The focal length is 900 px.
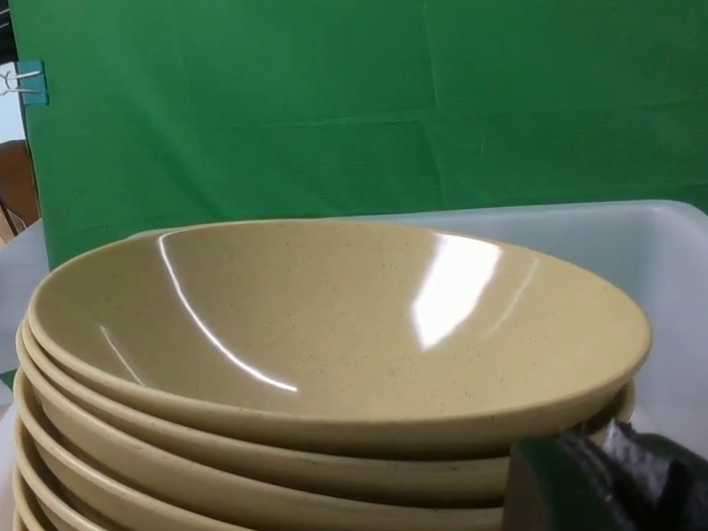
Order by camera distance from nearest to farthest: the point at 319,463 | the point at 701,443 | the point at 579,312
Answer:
the point at 319,463 → the point at 579,312 → the point at 701,443

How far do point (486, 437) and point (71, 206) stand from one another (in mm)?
574

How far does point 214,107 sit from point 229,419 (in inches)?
20.02

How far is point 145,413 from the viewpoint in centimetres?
23.4

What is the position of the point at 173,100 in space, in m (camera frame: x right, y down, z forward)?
(-0.142, -0.130, 0.700)

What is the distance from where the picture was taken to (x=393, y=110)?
2.272 ft

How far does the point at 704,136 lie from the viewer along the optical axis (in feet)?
2.267

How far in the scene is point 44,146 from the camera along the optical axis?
719 millimetres

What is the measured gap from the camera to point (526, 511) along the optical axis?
111mm

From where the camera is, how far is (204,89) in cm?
69.6

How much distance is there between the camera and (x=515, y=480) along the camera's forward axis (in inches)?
4.62

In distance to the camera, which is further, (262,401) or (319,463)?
(262,401)

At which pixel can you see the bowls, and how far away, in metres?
(333, 332), 0.415 metres

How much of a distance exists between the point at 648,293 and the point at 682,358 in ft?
0.268

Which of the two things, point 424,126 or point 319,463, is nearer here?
point 319,463

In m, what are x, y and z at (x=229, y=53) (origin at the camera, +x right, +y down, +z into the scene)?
(-0.096, -0.163, 0.686)

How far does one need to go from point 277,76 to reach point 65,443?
1.549 feet

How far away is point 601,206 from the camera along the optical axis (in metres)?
0.691
